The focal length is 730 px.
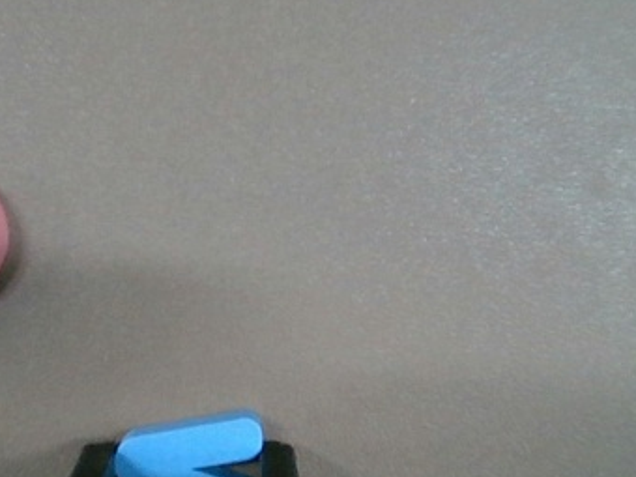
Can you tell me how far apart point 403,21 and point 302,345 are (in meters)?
0.075

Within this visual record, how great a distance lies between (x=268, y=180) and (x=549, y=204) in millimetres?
61

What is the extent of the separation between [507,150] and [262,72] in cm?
5.6

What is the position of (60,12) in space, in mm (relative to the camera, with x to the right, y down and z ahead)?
(-58, -51, 156)

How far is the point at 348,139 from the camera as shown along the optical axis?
0.527ft

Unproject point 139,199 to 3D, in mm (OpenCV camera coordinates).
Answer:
(-40, -9, 157)

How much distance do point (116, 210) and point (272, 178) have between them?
0.035 meters

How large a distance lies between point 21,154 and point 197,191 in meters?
0.040

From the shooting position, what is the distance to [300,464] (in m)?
0.160

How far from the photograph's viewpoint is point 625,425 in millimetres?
165

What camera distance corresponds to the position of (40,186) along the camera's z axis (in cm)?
15.5

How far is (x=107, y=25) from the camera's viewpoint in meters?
0.157

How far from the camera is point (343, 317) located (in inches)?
6.32

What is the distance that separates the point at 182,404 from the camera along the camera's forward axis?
158 mm

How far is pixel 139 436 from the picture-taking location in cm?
14.8

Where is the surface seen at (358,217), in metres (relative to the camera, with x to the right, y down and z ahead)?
(0.008, -0.005, 0.161)

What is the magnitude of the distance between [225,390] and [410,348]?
4.1 centimetres

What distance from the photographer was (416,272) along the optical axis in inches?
6.37
